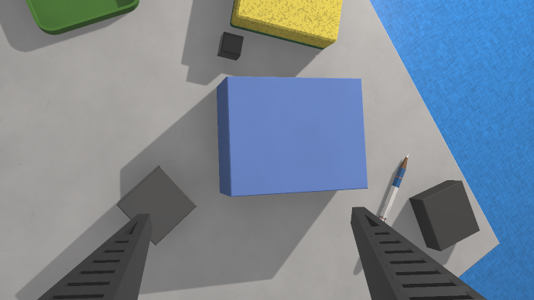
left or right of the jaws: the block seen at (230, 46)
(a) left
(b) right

a

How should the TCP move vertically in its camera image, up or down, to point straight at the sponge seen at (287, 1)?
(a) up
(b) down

a

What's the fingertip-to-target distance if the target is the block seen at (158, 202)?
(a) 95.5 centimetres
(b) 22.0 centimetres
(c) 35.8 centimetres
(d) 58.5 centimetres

b

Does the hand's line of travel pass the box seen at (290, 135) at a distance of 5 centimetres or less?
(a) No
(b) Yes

a

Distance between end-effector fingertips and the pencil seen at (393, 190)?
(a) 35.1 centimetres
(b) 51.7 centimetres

a

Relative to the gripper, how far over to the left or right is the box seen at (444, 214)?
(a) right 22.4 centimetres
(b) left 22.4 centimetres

a

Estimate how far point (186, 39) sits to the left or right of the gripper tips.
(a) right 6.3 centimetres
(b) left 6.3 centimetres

b

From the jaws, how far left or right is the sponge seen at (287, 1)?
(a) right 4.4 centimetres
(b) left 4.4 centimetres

a

